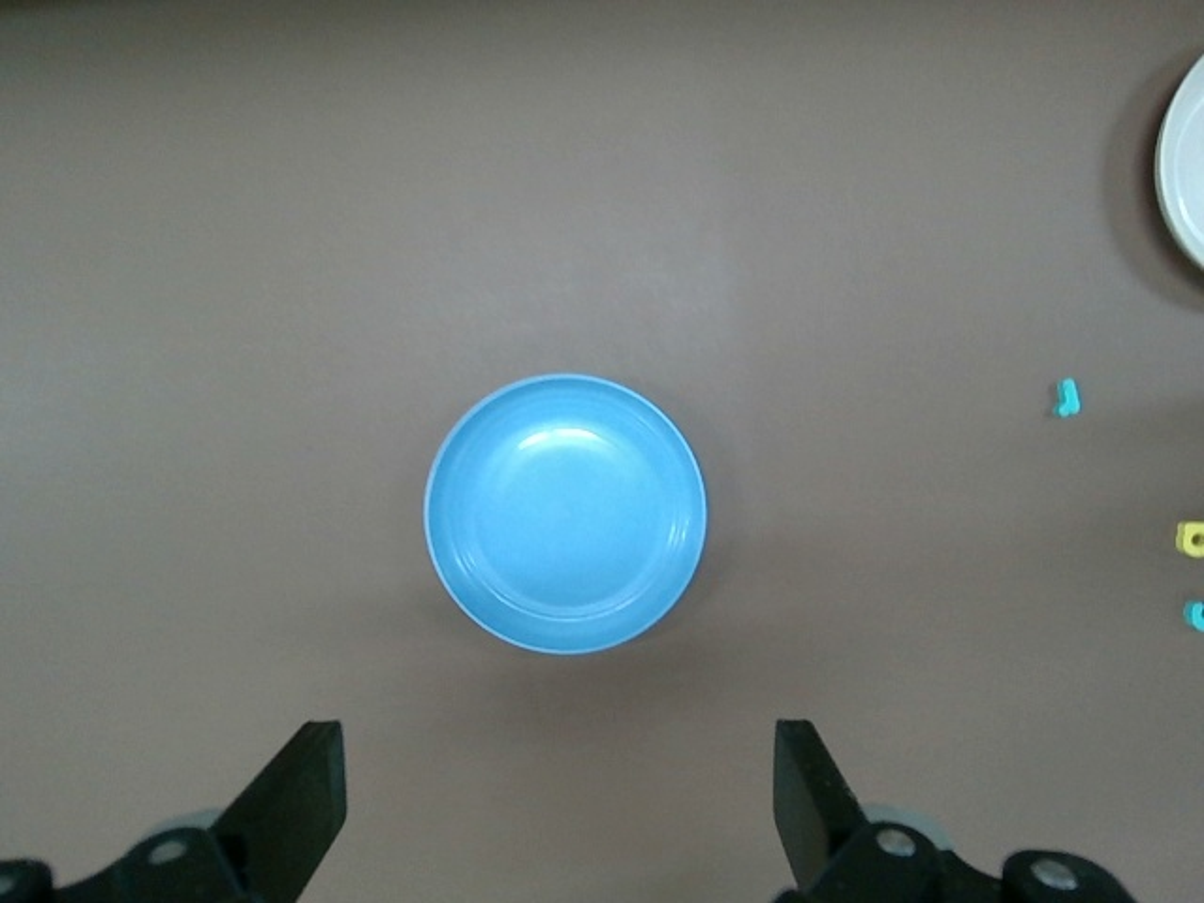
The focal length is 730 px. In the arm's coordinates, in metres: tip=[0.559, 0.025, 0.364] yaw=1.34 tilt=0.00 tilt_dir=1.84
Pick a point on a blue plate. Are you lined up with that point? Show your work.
Blue plate: pixel (567, 497)
Going straight down, the gripper lands at: (592, 502)
Error right in the picture ≈ -0.018 m
Error up in the picture ≈ 0.004 m
Picture right, in the arm's axes = (cos(yaw), sin(yaw)) = (cos(1.34), sin(1.34)) = (0.229, 0.973)
Picture up, in the arm's axes = (-sin(yaw), cos(yaw)) = (-0.973, 0.229)
Move = error right × picture right + error up × picture up = -0.018 × (0.229, 0.973) + 0.004 × (-0.973, 0.229) = (-0.008, -0.017) m
Goal = tip + move = (0.559, 0.025) + (-0.008, -0.017) = (0.551, 0.008) m
Length of the move = √((-0.008)² + (-0.017)²) = 0.019 m
Lined up (within 0.02 m)? 0.019 < 0.02, so yes
